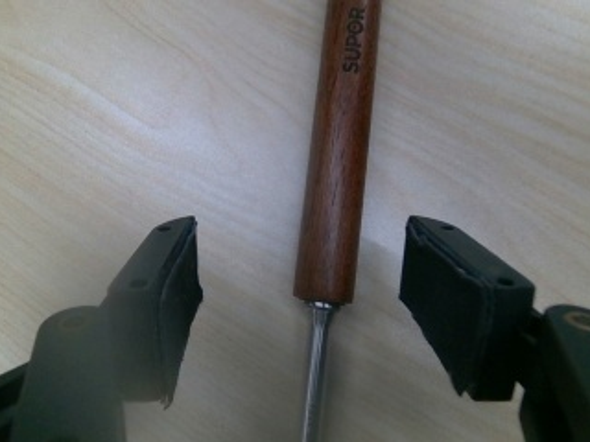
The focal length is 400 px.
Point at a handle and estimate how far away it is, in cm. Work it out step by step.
Location: (336, 155)
Endpoints: (313, 148), (366, 153)
Apparent size = sqrt((366 - 313)^2 + (153 - 148)^2) = 53 px
Actual size: about 1.5 cm
Distance = focal length * actual size / apparent size = 400 * 1.5 / 53 = 11.3 cm
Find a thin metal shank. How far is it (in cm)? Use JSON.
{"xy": [314, 369], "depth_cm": 11.0}
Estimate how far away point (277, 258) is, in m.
0.127
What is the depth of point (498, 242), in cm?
12.3
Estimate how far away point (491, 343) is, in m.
0.068
